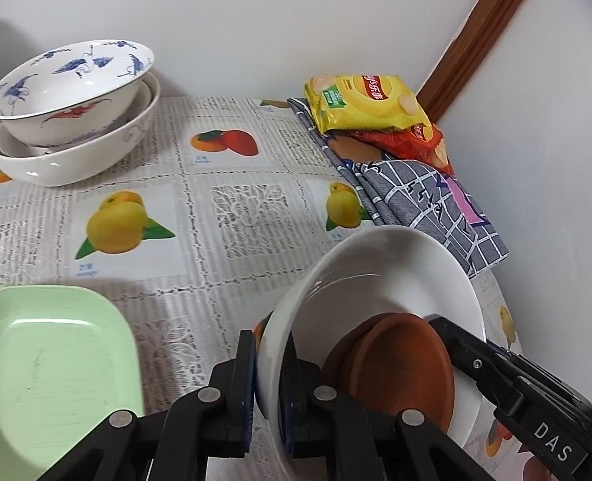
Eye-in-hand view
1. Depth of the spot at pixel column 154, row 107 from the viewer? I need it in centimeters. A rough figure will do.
Looks like 22 cm.
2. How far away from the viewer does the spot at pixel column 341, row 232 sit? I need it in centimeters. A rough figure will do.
Roughly 31 cm from the viewpoint.
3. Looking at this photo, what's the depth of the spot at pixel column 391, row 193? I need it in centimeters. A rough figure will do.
Roughly 31 cm.
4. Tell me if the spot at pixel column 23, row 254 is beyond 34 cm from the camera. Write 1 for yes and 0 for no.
0
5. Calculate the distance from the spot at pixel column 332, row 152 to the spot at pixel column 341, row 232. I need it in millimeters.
roughly 136 mm
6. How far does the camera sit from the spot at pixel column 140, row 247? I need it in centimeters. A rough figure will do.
That's 21 cm.
